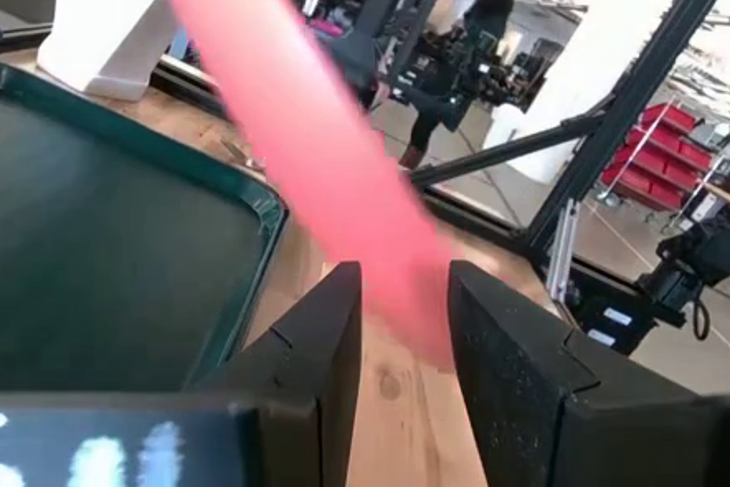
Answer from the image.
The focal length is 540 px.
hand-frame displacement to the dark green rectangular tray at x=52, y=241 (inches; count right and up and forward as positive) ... [-8.7, -3.9, 9.1]
